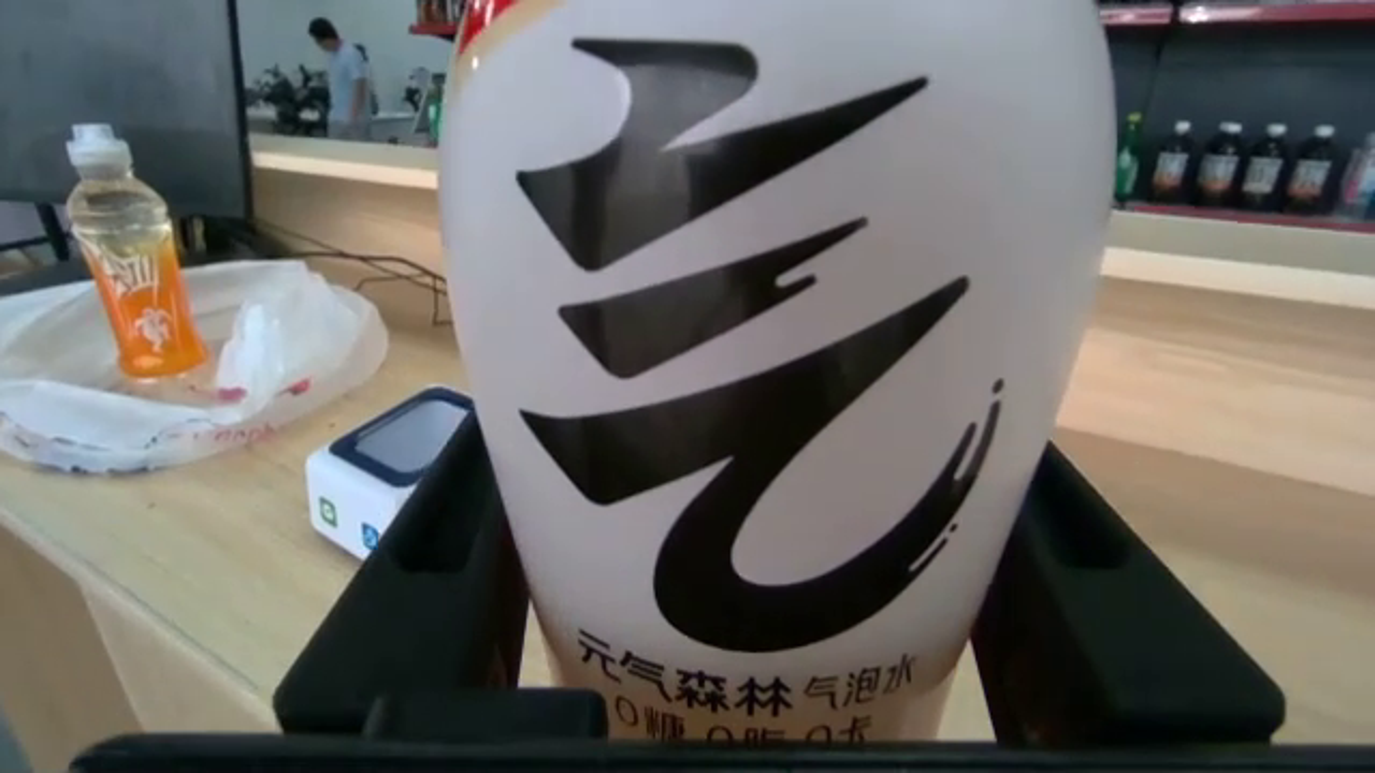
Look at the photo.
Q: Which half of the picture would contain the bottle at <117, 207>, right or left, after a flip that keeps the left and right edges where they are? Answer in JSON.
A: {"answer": "left"}
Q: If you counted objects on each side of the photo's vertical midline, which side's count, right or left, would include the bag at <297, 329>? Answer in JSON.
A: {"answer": "left"}
